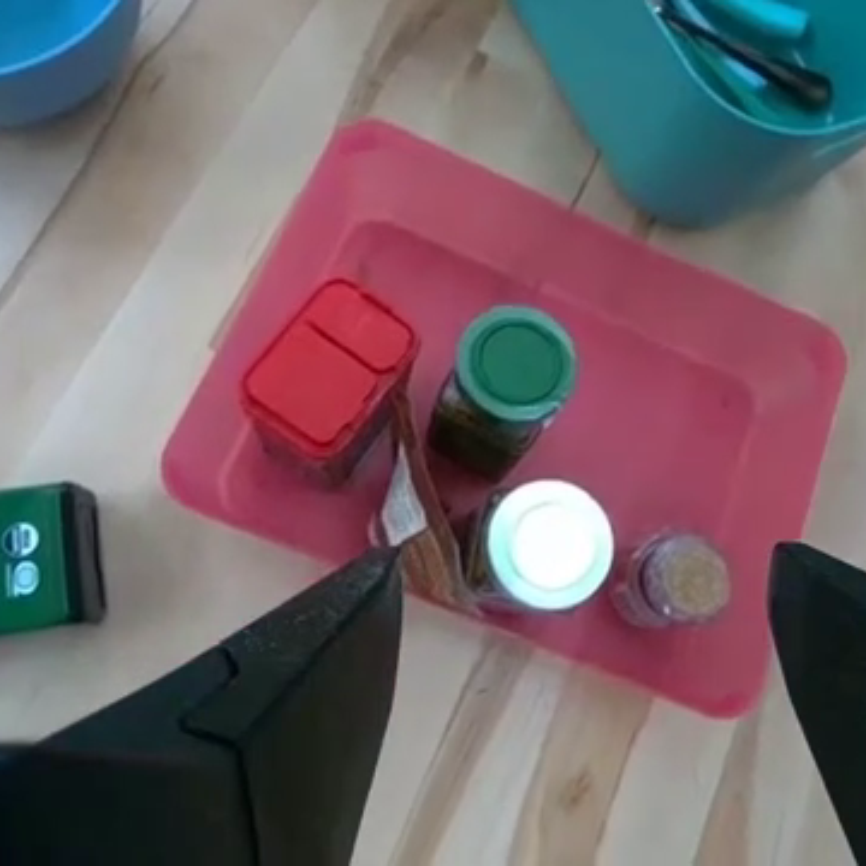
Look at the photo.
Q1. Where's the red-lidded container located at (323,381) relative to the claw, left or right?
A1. left

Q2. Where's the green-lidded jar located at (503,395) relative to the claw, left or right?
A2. left

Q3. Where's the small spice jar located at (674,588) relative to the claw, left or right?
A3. right

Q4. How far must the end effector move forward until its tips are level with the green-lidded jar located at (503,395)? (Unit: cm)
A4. 16.9 cm

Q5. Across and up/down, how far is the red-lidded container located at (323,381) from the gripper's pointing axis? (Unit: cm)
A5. left by 8.4 cm / down by 2.3 cm

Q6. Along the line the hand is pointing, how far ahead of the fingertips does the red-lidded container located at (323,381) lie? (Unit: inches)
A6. 7.3 in

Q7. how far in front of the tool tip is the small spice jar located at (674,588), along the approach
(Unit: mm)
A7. 189 mm

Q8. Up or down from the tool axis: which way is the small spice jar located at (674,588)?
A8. down

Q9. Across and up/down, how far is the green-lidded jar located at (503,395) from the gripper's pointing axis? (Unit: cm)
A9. left by 1.6 cm / down by 2.4 cm

